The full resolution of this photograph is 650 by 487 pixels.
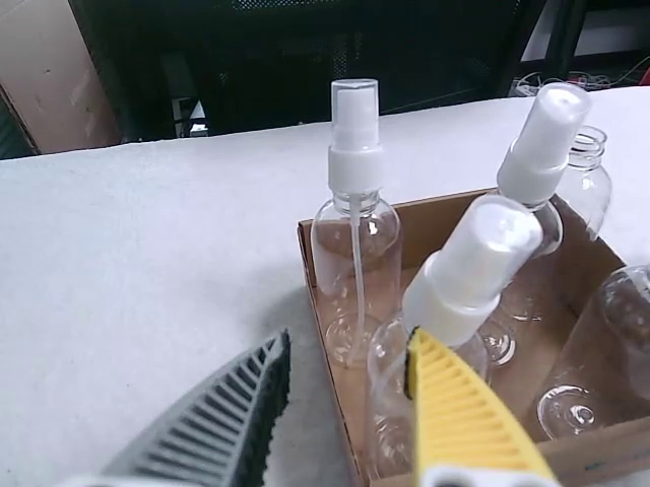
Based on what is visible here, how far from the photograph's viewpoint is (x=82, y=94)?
1.261 metres

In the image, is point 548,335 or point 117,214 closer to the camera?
point 548,335

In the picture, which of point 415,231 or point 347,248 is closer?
point 347,248

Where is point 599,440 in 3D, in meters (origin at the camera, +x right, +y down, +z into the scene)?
(0.099, 0.071, 0.165)

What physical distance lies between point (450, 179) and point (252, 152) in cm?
19.3

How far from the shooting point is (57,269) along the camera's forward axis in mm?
342

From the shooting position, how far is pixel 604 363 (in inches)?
7.16

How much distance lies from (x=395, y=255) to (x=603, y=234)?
203 mm

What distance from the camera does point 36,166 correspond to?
1.508 feet

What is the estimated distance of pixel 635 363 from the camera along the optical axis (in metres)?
0.164

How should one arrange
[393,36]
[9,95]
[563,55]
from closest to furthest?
[393,36] → [9,95] → [563,55]

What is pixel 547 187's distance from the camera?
7.03 inches

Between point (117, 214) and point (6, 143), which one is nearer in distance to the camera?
point (117, 214)

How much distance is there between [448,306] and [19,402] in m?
0.256

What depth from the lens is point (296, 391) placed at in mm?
255

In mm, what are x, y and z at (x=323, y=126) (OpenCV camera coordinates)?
(-4, -126, 486)

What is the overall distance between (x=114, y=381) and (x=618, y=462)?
0.258 metres

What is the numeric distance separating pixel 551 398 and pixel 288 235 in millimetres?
208

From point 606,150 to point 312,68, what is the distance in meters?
0.362

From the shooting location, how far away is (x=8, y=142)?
0.979 m

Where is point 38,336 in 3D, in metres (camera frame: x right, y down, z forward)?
(-0.185, 0.059, 0.294)

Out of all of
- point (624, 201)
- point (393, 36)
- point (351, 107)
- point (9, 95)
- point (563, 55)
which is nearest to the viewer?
point (351, 107)

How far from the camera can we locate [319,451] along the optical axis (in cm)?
22.9
